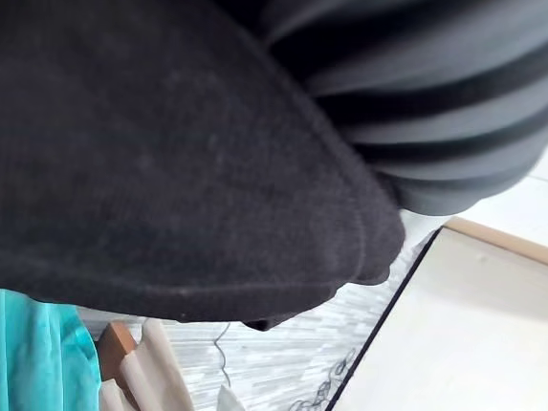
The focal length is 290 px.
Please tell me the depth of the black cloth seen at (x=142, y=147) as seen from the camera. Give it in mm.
roughly 61 mm

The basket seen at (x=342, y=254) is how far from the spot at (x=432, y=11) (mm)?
I can't find the basket in this picture.

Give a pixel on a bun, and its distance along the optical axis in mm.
I can't tell, because I don't see any bun.

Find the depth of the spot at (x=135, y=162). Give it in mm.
roughly 61 mm

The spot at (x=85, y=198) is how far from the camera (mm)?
roughly 62 mm

